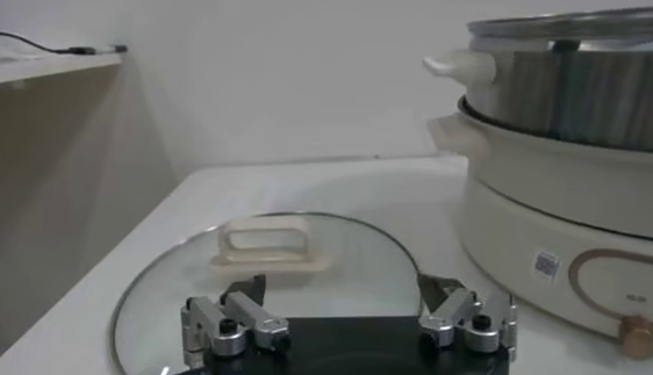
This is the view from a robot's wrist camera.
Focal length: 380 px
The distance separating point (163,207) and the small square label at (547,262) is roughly 49.1 centimeters.
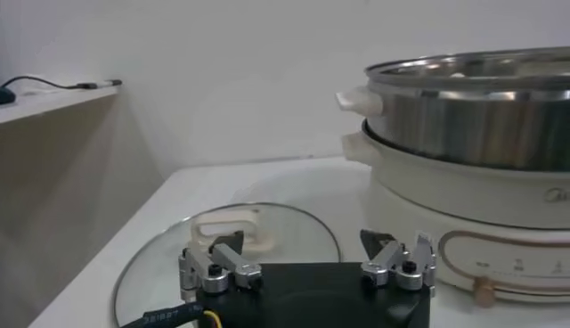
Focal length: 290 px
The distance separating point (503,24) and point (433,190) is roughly 51.1 centimeters.
